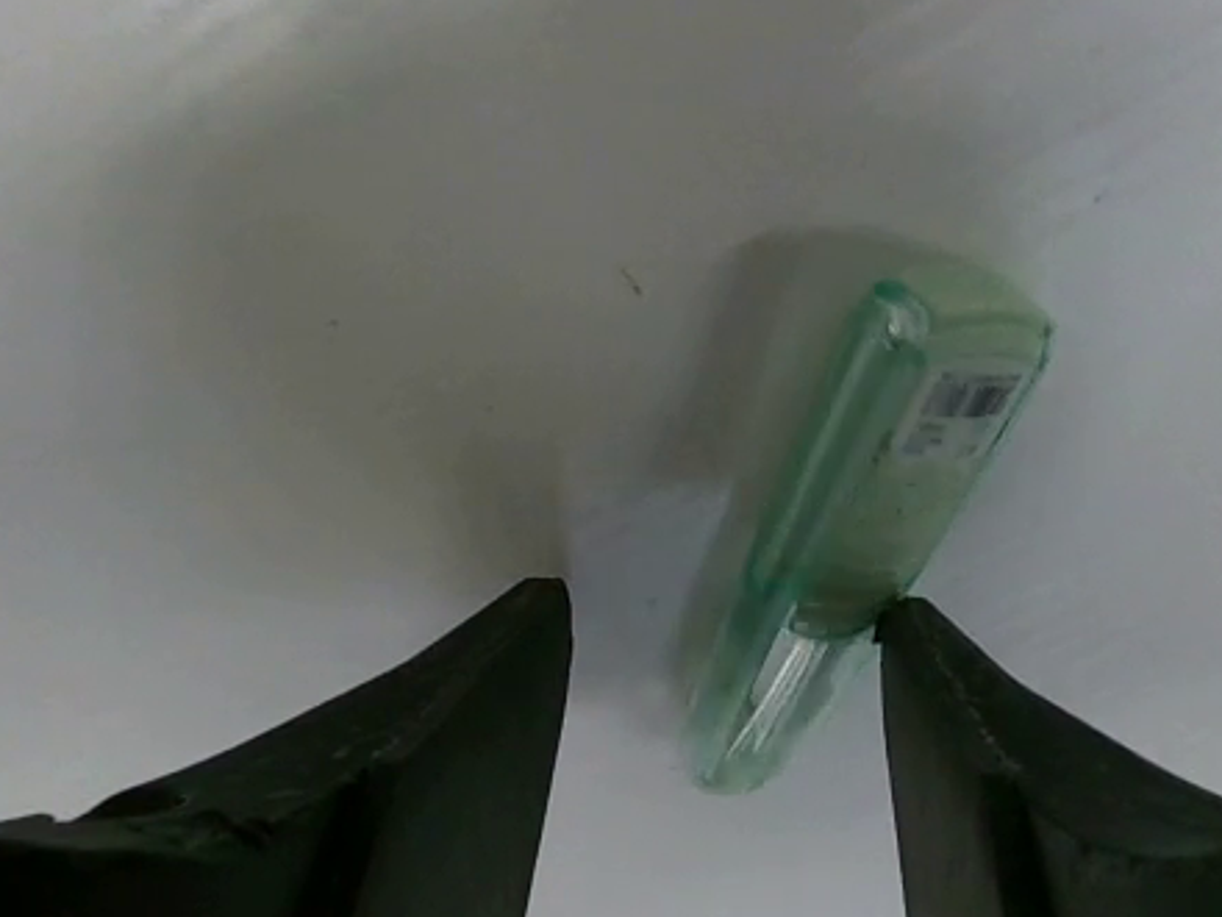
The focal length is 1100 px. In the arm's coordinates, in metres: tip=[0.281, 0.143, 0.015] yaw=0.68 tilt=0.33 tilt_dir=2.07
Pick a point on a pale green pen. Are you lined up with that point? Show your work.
Pale green pen: pixel (862, 501)
Spot straight below the gripper: (718, 595)
Error right in the picture ≈ 0.018 m
Error up in the picture ≈ 0.023 m
Picture right, in the arm's axes = (cos(yaw), sin(yaw)) = (cos(0.68), sin(0.68)) = (0.778, 0.629)
Picture up, in the arm's axes = (-sin(yaw), cos(yaw)) = (-0.629, 0.778)
Move = error right · picture right + error up · picture up = 0.018 · (0.778, 0.629) + 0.023 · (-0.629, 0.778) = (0.000, 0.029) m
Target = tip + move = (0.281, 0.143) + (0.000, 0.029) = (0.281, 0.172) m
Length of the move = √(0.000² + 0.029²) = 0.029 m
Lined up (within 0.02 m)? 0.029 ≥ 0.02, so no
